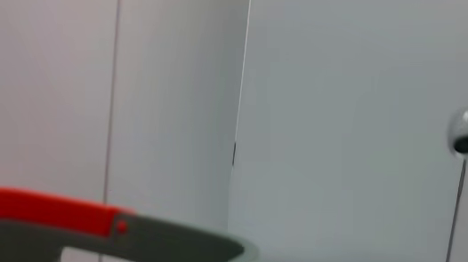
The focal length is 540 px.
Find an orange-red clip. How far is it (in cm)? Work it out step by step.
Position in the image: (62, 212)
Endpoints: (55, 226), (61, 196)
Size in the image = √((61 - 55)² + (226 - 196)²) = 31 px
Real size ≈ 2.4 cm
Distance = focal length × real size / size in the image = 540 × 2.4 / 31 = 41.8 cm
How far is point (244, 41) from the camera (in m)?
0.92
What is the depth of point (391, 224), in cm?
91.0
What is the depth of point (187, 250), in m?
0.38
